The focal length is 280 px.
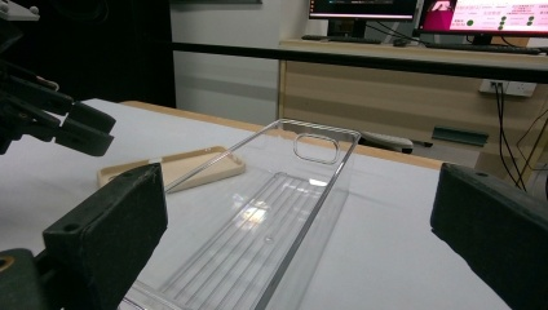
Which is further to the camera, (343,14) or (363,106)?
(343,14)

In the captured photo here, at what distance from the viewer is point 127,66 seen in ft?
5.001

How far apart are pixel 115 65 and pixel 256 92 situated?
2.515 feet

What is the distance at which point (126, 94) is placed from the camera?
1562 mm

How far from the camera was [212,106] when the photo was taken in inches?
71.73

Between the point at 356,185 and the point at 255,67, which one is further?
the point at 255,67

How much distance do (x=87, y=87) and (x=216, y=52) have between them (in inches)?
27.37

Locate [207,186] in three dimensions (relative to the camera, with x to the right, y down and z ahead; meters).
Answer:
(-0.055, 0.026, 0.235)

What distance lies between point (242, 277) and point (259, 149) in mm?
141

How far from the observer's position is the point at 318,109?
1.549 meters

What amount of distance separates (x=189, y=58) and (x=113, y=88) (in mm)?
494

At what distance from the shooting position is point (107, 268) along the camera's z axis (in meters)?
0.061

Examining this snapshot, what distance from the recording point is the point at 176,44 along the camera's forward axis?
4.648 ft

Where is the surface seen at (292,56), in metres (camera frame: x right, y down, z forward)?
(0.084, -0.418, 1.178)

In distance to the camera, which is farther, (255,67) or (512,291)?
(255,67)

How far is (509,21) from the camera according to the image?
1290mm

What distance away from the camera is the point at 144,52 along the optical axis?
1484mm

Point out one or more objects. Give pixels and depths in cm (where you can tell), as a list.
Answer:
- beige phone case [181, 168]
- clear plastic tray [259, 226]
- wooden desk [414, 84]: 128.3 cm
